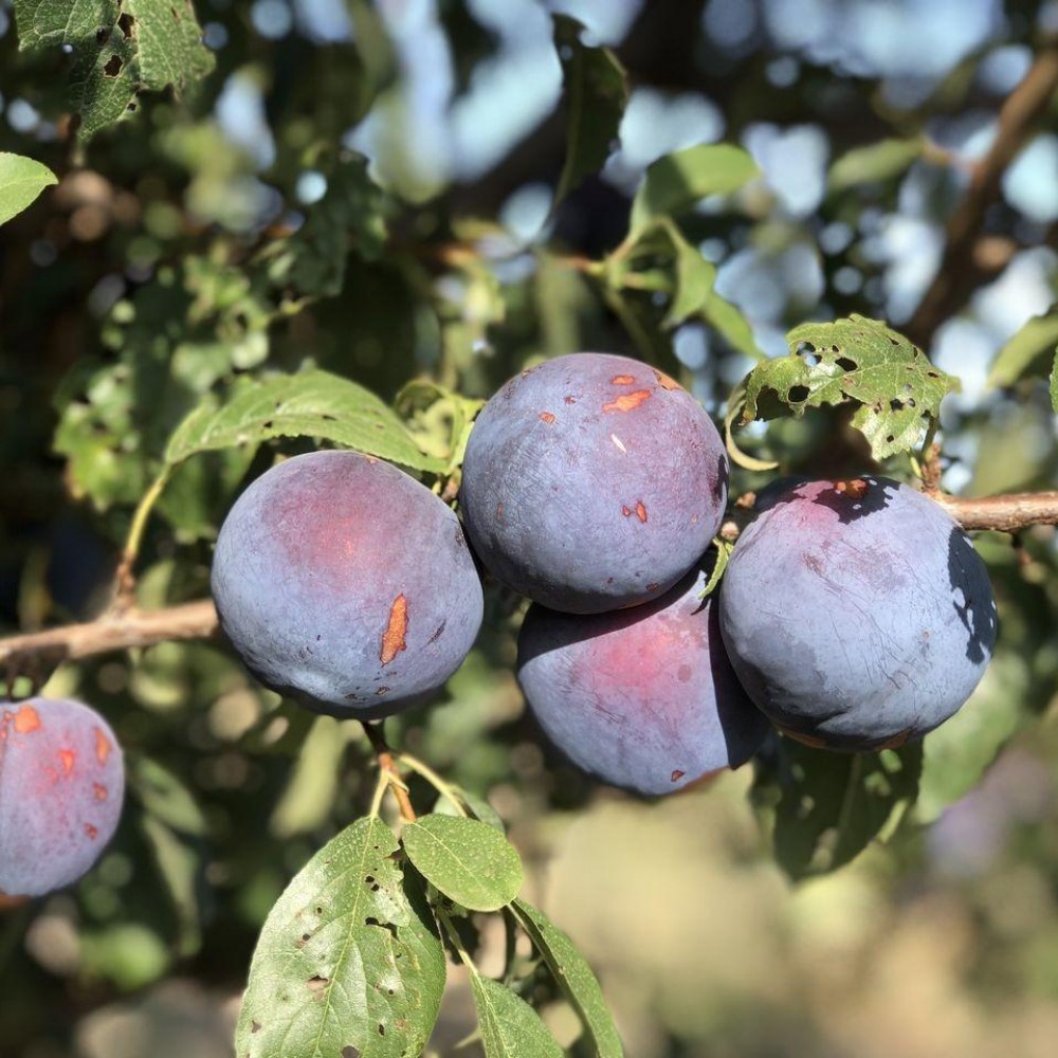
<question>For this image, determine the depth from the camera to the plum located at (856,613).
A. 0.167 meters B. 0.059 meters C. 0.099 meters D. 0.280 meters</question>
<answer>D. 0.280 meters</answer>
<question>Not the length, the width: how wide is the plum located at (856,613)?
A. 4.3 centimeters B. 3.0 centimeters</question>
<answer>A. 4.3 centimeters</answer>
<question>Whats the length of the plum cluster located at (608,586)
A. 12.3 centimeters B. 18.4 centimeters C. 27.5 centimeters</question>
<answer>A. 12.3 centimeters</answer>
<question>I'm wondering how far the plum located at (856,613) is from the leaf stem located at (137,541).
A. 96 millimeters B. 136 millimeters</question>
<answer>B. 136 millimeters</answer>
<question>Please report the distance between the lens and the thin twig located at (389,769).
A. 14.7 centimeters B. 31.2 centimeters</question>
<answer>B. 31.2 centimeters</answer>
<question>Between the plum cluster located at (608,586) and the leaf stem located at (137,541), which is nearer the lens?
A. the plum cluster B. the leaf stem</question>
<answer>A. the plum cluster</answer>
